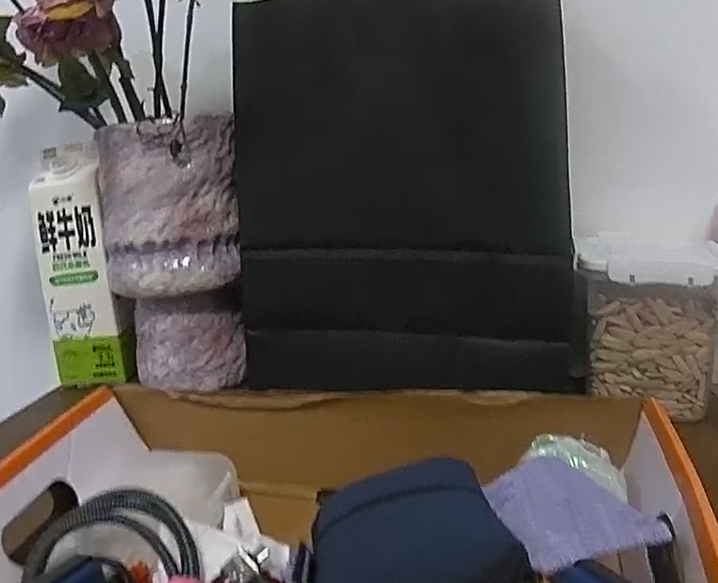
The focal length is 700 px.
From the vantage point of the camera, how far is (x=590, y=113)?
0.559 m

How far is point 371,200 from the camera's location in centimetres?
51.6

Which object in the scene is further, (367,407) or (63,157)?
(63,157)

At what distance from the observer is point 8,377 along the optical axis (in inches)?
32.28

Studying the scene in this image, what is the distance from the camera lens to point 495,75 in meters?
0.463

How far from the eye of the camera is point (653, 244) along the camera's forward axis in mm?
522

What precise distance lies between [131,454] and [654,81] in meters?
0.496

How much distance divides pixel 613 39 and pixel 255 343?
0.394 metres

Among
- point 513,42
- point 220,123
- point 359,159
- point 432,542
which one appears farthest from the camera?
point 220,123

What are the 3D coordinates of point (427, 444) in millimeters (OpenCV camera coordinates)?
(39, 87, 393)

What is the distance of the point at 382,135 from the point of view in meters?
0.503

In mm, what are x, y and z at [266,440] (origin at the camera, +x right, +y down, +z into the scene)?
(-56, 89, 414)

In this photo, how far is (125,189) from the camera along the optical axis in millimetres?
555

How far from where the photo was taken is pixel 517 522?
0.864ft

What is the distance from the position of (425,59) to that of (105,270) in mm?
346

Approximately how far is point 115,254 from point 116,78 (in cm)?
15.7

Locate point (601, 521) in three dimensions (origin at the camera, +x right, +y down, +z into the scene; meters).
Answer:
(0.097, 0.088, 0.254)

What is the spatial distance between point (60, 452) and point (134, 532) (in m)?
0.087

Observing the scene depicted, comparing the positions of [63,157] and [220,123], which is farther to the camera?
[63,157]

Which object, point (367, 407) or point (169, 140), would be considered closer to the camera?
point (367, 407)

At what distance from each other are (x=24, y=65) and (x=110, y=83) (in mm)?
125

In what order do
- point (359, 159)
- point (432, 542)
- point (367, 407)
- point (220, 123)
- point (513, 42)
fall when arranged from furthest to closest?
point (220, 123)
point (359, 159)
point (513, 42)
point (367, 407)
point (432, 542)

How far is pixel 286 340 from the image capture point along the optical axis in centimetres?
55.5
